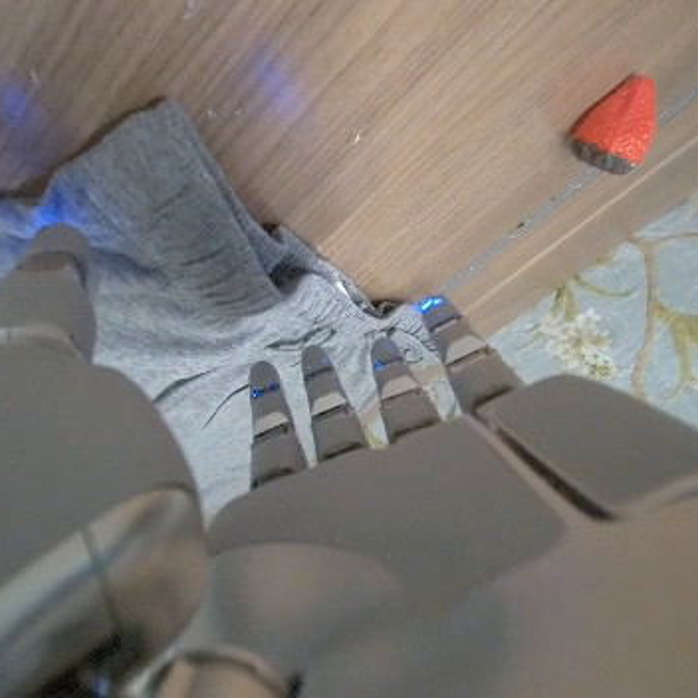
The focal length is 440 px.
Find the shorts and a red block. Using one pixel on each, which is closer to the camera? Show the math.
Shorts: at (173, 282), depth ≈ 20.3 cm
Red block: at (615, 119), depth ≈ 26.5 cm
Compare the depths: 20.3 < 26.5
Closer: shorts
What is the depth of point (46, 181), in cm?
15.1
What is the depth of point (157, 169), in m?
0.160
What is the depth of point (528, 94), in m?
0.237
